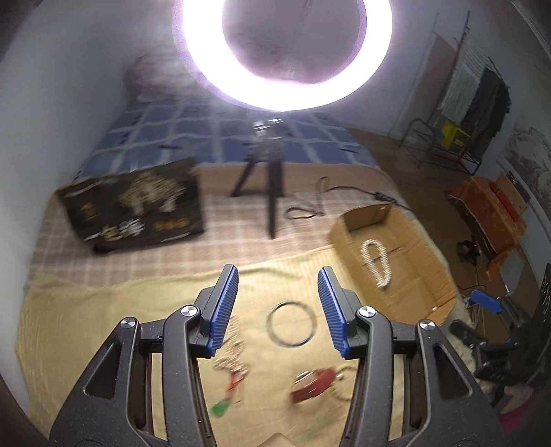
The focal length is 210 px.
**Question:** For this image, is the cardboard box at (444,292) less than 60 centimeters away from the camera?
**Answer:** Yes.

